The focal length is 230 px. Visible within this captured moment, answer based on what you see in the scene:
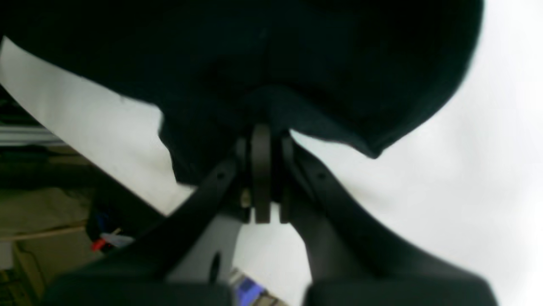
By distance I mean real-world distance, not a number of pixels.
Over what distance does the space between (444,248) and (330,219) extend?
12.4 cm

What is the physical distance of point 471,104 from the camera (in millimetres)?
133

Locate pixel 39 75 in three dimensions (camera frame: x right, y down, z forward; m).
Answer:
(-0.339, -0.113, 0.333)

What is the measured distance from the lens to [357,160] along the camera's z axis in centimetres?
15.5

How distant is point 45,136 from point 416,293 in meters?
1.122

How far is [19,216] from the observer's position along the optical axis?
79.4 cm

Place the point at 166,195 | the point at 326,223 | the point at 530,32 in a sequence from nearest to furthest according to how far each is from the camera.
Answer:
the point at 326,223 → the point at 530,32 → the point at 166,195

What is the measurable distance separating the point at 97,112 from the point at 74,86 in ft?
0.207

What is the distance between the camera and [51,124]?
322 mm

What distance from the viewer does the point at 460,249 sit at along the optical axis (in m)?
0.136

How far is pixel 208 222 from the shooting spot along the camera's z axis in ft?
0.205

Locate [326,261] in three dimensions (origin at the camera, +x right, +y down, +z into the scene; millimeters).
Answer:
(16, 32, 69)

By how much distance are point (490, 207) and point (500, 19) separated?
104 mm

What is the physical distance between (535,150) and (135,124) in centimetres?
31.2

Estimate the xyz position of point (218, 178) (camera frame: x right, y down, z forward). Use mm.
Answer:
(-19, 9, 82)

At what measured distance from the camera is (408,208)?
0.482 feet

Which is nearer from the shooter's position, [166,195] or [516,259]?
[516,259]

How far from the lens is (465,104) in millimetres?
134

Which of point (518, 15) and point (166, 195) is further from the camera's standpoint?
point (166, 195)

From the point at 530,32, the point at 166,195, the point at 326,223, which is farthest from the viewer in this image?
the point at 166,195

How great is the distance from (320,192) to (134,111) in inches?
9.61

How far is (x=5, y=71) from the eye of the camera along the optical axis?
0.379m

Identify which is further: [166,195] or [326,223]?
[166,195]
